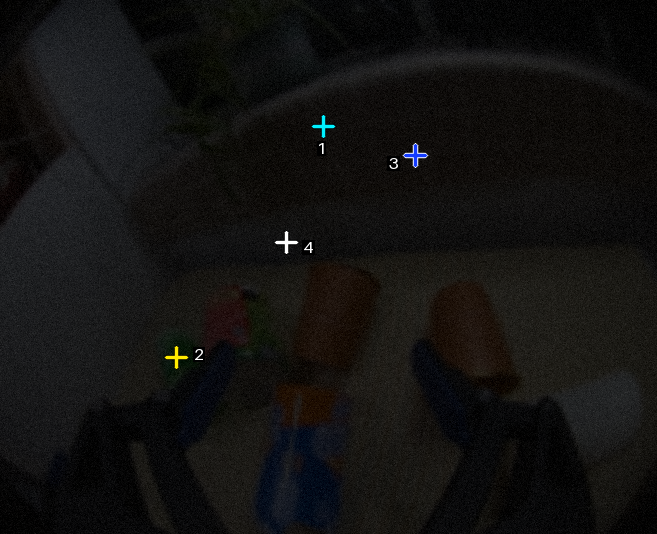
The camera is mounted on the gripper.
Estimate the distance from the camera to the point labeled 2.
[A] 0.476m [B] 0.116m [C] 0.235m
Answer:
C
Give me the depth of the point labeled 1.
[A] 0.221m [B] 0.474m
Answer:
A
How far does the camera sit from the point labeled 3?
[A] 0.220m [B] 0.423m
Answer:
A
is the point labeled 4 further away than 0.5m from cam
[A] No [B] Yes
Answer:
A
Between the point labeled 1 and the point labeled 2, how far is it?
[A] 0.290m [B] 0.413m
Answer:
A
